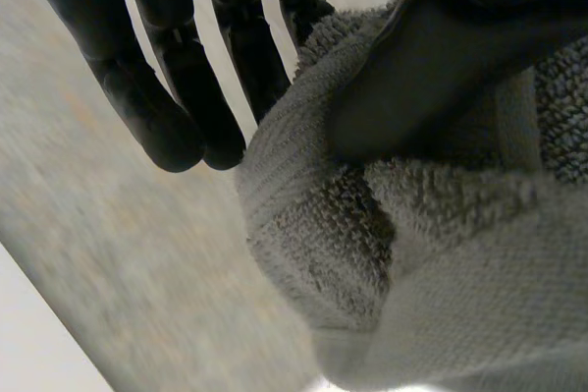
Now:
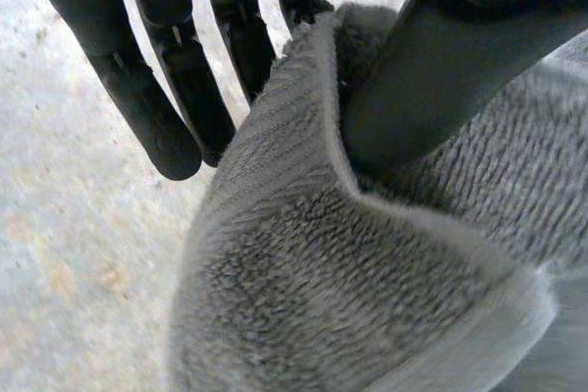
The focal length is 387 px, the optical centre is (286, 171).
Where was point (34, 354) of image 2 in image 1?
[154, 227]
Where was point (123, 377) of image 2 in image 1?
[220, 242]
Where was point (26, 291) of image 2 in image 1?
[140, 182]
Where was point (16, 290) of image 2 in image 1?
[132, 182]
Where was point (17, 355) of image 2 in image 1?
[142, 228]
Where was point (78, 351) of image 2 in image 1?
[184, 224]
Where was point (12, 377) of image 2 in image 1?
[143, 243]
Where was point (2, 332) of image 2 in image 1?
[129, 212]
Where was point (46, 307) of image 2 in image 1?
[156, 193]
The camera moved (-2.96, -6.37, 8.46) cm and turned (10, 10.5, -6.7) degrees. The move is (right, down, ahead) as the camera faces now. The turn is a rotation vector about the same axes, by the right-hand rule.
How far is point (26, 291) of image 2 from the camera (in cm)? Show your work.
Same point in image 1: (140, 182)
Lens distortion: small
Corrected for the turn = (140, 182) rotated by (-10, -10.5, 6.7) degrees = (44, 231)
Shift in y = 231 - 291 = -60 px
Pixels from centre = 231 - 171 = 60 px
Depth = (focal length * move down - pixels from centre * move ahead) / shift = (387 * (-6.37) - 60 * 8.46) / (-60) = (-2465.19 - 507.6) / (-60) = -2972.79 / (-60) = 49.5 cm
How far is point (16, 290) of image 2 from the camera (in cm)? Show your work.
Same point in image 1: (132, 182)
Lens distortion: small
Corrected for the turn = (132, 182) rotated by (-10, -10.5, 6.7) degrees = (34, 230)
Shift in y = 230 - 290 = -60 px
Pixels from centre = 230 - 171 = 59 px
Depth = (focal length * move down - pixels from centre * move ahead) / shift = (387 * (-6.37) - 59 * 8.46) / (-60) = (-2465.19 - 499.14) / (-60) = -2964.33 / (-60) = 49.4 cm
